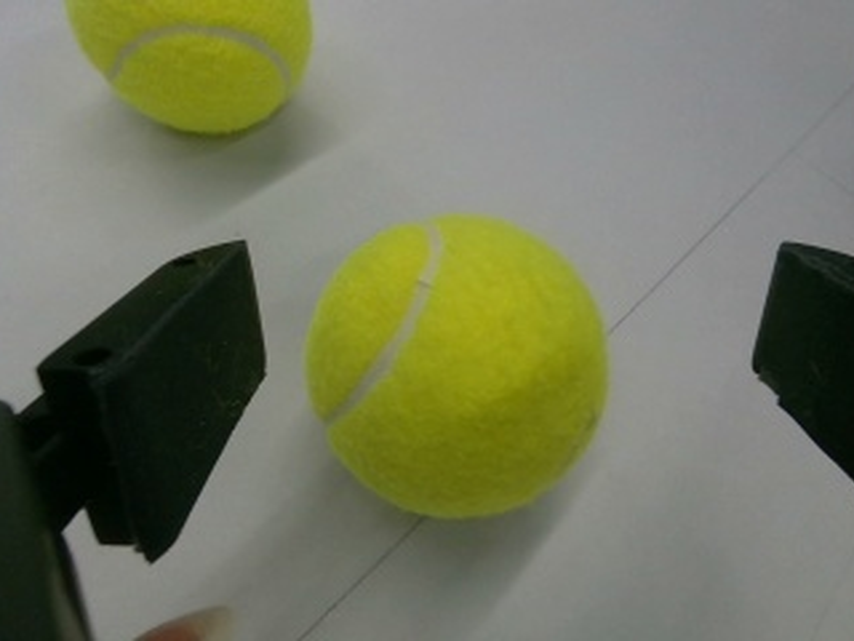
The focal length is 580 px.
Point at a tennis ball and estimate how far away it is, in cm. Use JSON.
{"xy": [457, 337], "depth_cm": 10.1}
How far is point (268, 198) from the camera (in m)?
0.187
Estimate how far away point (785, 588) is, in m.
0.156
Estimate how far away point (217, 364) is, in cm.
8.5
